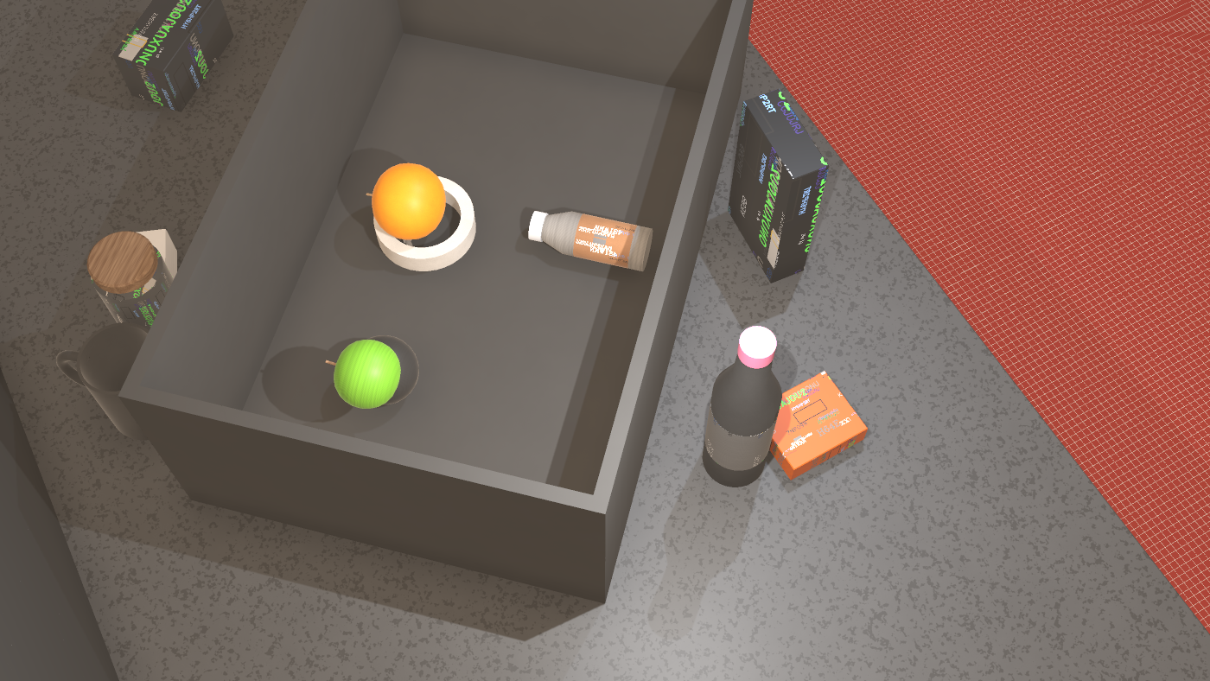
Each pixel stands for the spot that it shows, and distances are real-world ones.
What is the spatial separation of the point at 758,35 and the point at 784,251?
4.212 ft

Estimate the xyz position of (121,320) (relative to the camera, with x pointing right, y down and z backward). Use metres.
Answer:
(-0.454, -0.019, -1.282)

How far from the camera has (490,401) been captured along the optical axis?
1323mm

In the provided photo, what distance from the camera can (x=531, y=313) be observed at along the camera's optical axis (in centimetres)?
137.1

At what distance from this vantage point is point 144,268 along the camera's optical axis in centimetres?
123.6

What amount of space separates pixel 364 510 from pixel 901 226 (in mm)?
1397

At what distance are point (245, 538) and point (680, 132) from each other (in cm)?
62.2

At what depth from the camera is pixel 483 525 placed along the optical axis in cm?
113.0

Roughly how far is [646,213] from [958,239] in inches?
41.16

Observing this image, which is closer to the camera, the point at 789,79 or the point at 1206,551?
the point at 1206,551

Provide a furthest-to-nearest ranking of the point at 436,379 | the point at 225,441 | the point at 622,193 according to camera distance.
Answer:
the point at 622,193, the point at 436,379, the point at 225,441

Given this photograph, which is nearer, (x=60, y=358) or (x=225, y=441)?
(x=225, y=441)

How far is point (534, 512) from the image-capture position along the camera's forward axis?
107.3 cm

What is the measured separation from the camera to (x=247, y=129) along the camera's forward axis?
1210mm

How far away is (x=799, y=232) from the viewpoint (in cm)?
132.2

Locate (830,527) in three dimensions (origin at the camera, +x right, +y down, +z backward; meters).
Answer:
(0.209, 0.173, -1.265)

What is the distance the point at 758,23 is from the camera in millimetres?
2542
